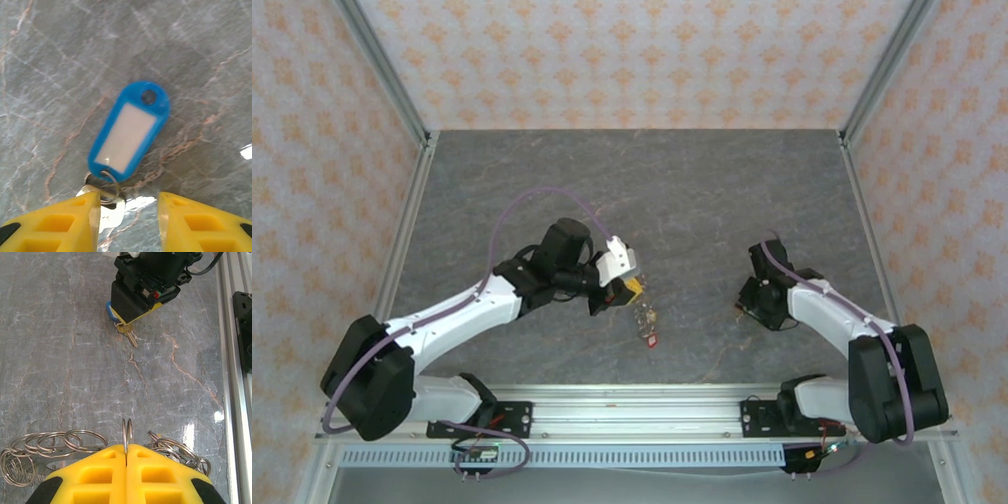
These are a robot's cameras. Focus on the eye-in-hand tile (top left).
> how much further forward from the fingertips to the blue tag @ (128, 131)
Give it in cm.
0.7
